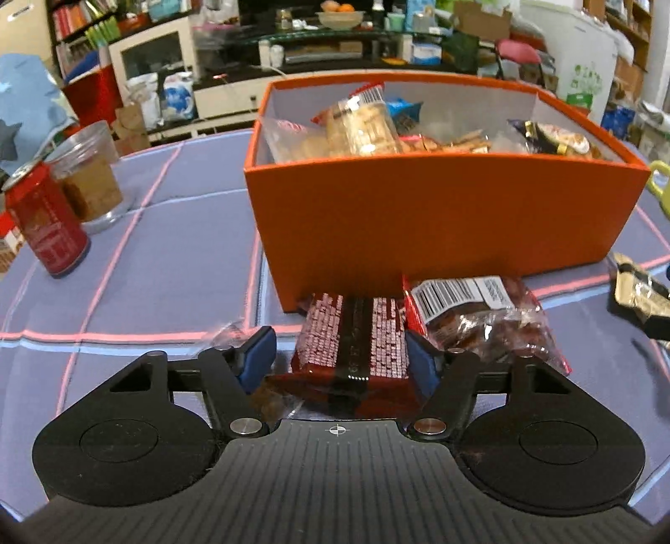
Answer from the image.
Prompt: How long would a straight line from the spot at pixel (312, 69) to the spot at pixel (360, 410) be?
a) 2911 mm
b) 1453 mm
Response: b

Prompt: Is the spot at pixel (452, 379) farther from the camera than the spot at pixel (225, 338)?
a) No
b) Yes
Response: a

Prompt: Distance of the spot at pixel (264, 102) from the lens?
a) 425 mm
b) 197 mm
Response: b

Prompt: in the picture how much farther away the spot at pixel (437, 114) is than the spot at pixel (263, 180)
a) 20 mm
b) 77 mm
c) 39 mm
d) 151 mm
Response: d

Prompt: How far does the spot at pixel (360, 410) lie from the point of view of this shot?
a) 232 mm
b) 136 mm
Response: b

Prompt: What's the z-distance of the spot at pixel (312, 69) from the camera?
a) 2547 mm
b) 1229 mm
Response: b

